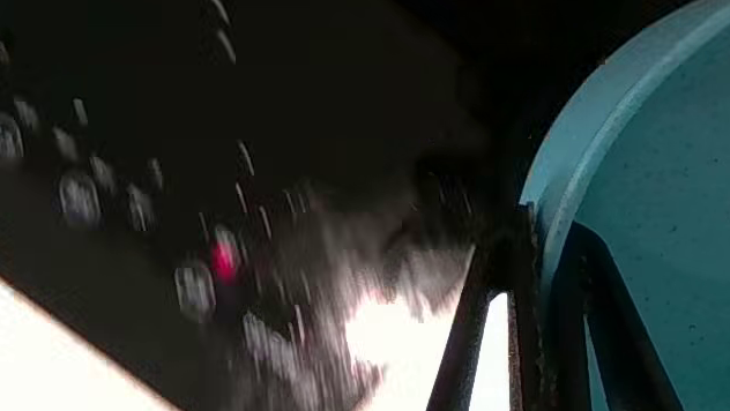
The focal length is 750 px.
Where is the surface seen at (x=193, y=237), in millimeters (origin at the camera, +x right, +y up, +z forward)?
(-53, -11, 246)

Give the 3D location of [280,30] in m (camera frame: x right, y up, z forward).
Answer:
(-0.024, 0.051, 0.232)

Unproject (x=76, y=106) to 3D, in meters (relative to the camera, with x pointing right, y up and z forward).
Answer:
(-0.087, 0.030, 0.247)

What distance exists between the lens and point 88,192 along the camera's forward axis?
0.250 meters

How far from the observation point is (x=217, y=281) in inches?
9.69

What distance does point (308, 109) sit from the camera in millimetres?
234

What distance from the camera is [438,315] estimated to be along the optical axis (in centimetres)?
23.3

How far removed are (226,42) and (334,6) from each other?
0.034 meters

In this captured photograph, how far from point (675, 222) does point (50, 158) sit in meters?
0.190

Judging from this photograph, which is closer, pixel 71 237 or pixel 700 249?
pixel 700 249

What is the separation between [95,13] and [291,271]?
3.82 inches

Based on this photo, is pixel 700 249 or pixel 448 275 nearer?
pixel 700 249

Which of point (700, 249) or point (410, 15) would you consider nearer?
point (700, 249)

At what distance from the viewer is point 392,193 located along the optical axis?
0.763ft

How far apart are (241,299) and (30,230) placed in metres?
0.071

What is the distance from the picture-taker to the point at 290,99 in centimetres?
23.4

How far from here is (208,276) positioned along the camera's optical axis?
246 millimetres

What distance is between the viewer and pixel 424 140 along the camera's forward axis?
229 mm

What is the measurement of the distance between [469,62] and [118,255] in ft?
0.415

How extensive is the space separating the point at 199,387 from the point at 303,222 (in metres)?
0.067

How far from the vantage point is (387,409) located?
0.241 meters
